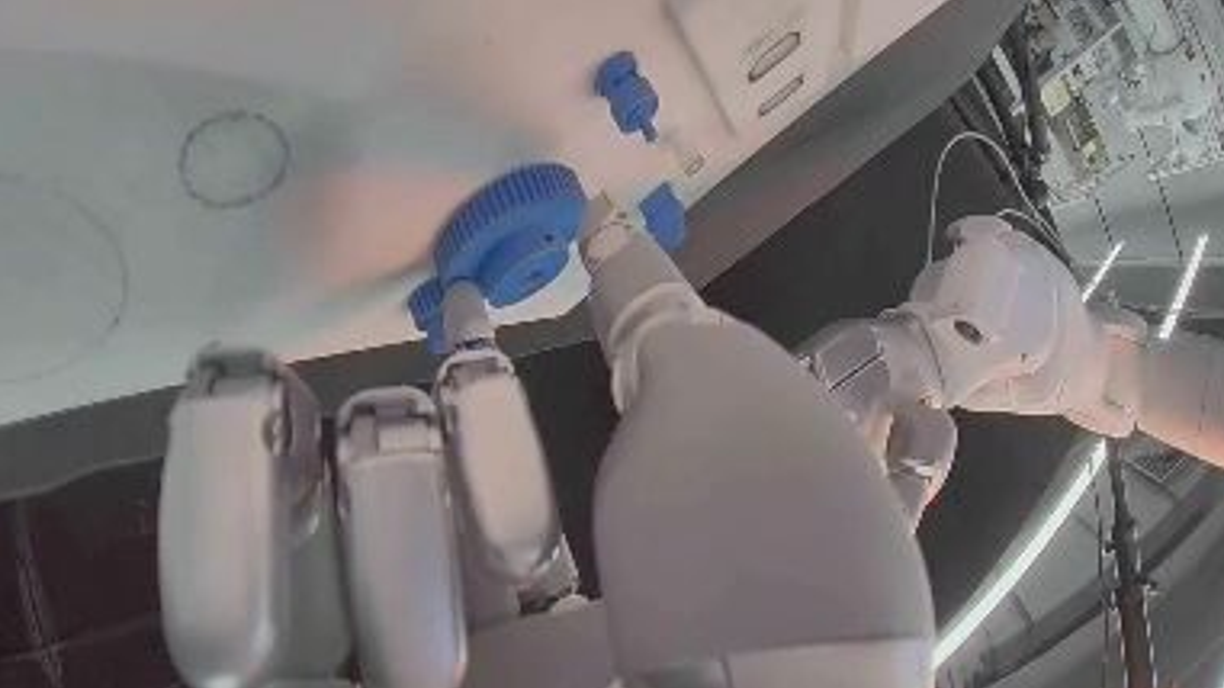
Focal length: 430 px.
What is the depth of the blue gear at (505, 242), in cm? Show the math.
Actual size ≈ 5.1 cm
Edge pixels: (455, 281), (581, 186)
Size in the image = √((581 - 455)² + (281 - 186)²) = 158 px
Depth = focal length × actual size / size in the image = 430 × 5.1 / 158 = 13.9 cm
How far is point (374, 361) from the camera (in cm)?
20.4
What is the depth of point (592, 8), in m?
0.093
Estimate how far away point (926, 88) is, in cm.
34.1
